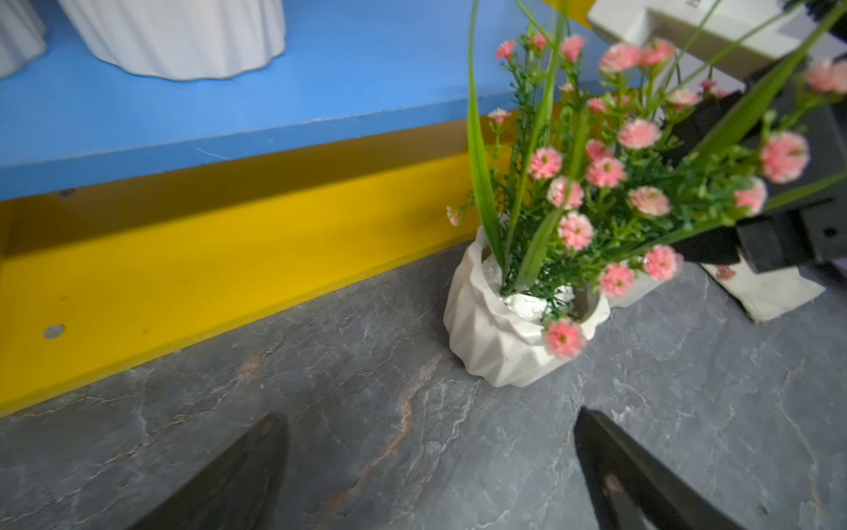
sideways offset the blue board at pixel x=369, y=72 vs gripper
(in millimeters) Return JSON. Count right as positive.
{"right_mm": -34}

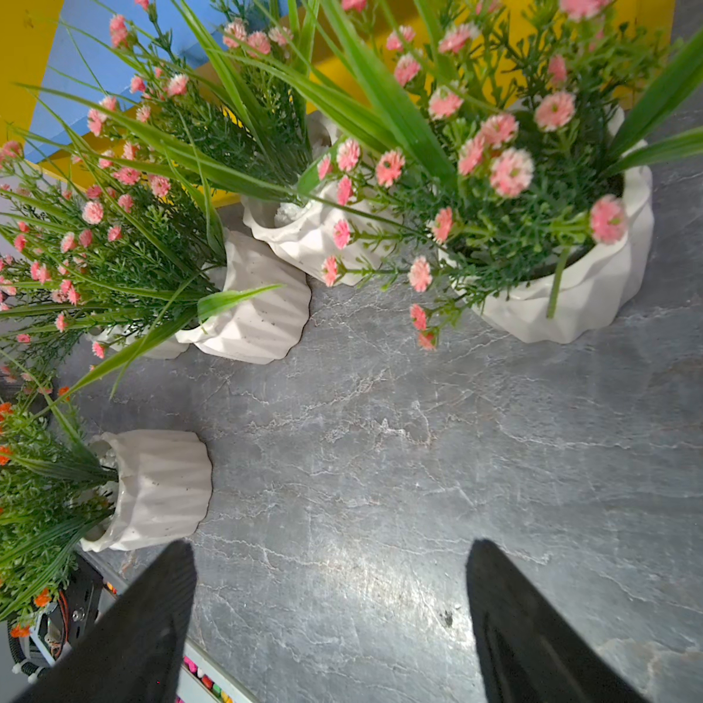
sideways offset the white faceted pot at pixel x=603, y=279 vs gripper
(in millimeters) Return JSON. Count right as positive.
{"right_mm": 107}

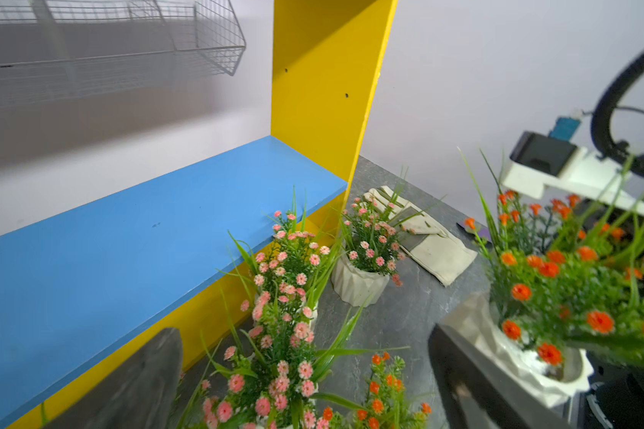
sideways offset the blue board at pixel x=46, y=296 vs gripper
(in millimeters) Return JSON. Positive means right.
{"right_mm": -246}

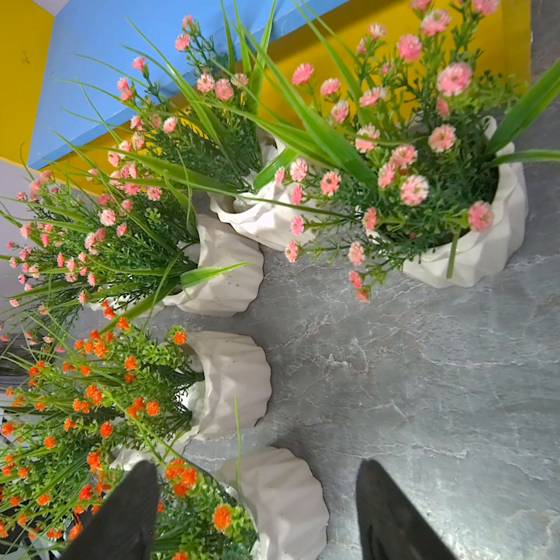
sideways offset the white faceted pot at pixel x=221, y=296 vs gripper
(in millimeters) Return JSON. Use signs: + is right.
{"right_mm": -32}

